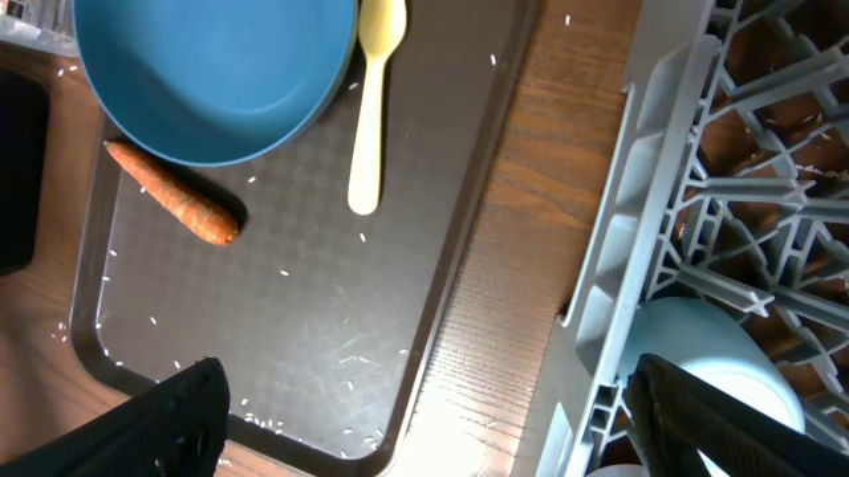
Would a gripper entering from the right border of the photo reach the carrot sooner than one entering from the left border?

no

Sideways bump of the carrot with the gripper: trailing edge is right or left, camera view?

right

